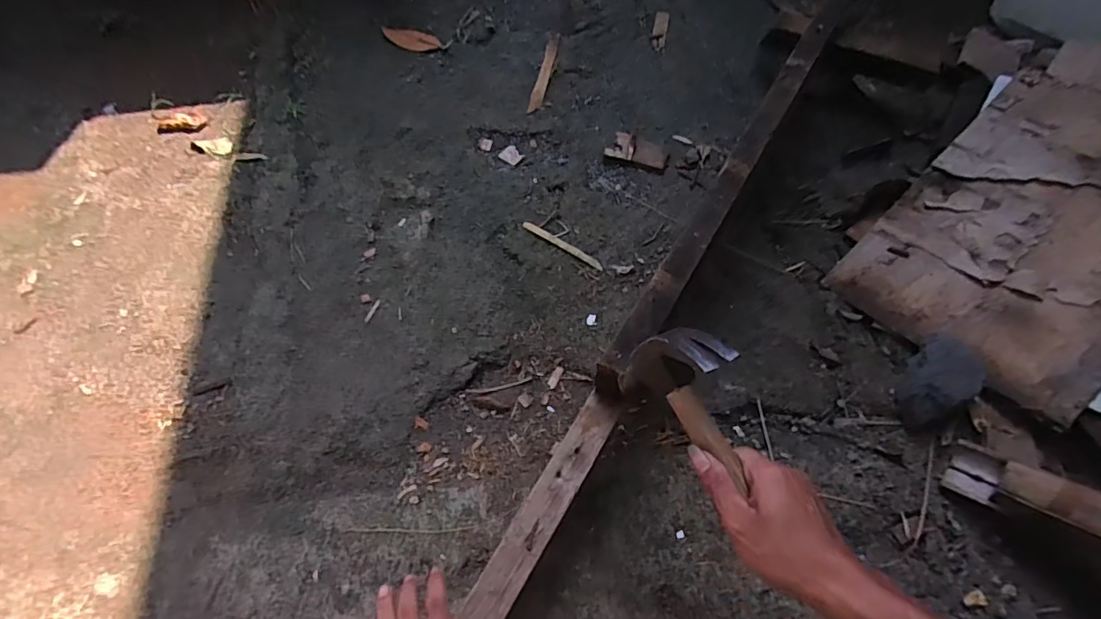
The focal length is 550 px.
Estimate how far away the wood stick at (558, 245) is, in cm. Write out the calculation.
Endpoints: (522, 223), (604, 269)
Real span: about 14.7 cm
Span in the image = sqrt((604 - 522)^2 + (269 - 223)^2) = 94 px
Distance from the camera = focal length * real span / span in the image = 550 * 14.7 / 94 = 86.0 cm
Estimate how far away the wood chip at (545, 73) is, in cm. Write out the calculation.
Endpoints: (557, 33), (532, 113)
Real span: about 16.8 cm
Span in the image = sqrt((557 - 532)^2 + (113 - 33)^2) = 84 px
Distance from the camera = focal length * real span / span in the image = 550 * 16.8 / 84 = 110.0 cm
